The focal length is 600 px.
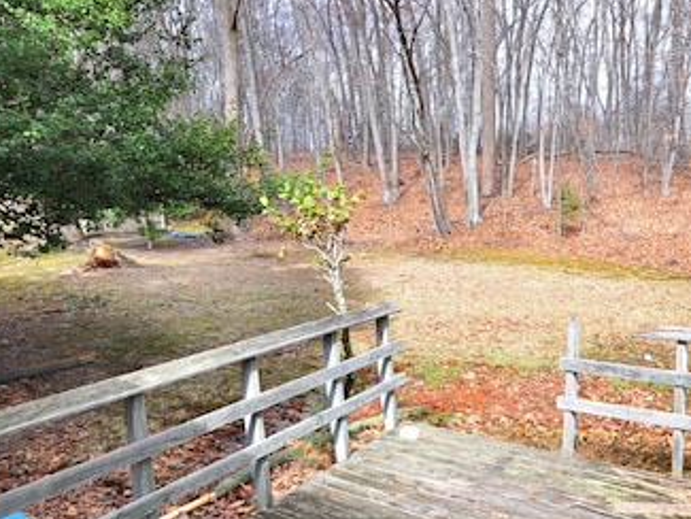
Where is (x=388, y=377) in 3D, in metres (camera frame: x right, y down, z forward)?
(0.42, 1.06, 5.44)

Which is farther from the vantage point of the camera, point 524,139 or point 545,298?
point 524,139

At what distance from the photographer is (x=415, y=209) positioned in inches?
995

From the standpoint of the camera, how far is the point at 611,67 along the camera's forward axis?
81.8ft

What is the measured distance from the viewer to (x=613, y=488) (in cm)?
411

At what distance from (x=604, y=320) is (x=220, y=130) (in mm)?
6871

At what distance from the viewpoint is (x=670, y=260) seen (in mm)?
14708

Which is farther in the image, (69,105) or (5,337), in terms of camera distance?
(5,337)

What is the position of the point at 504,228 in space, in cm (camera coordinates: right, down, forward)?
(549, -105, 1975)

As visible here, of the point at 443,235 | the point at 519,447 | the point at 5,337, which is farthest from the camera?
the point at 443,235

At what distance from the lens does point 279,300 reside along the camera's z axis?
12.9 meters

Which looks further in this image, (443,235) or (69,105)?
(443,235)

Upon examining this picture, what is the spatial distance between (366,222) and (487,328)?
15.3 metres

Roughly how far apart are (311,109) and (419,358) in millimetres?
31527

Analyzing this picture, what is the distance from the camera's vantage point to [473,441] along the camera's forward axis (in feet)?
16.8

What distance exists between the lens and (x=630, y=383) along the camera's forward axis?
7197 mm

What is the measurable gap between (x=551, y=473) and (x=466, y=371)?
3636 mm

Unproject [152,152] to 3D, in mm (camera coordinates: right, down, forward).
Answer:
(-2041, -1186, 7010)

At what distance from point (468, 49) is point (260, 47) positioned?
18.6 m

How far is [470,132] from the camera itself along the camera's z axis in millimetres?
20907

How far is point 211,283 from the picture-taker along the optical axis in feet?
50.5

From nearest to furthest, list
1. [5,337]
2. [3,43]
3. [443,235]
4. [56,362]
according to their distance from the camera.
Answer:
[3,43] → [56,362] → [5,337] → [443,235]

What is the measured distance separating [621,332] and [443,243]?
35.7 feet
